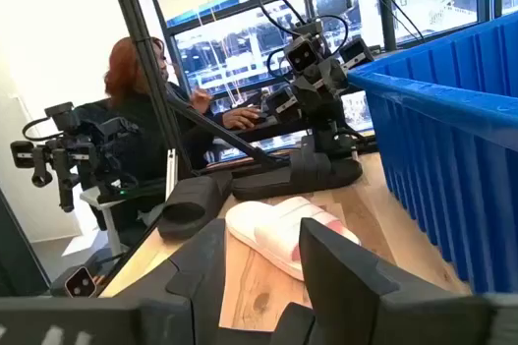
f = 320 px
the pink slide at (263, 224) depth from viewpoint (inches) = 17.3
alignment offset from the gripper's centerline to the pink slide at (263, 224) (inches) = 1.0 right; 6.3 down
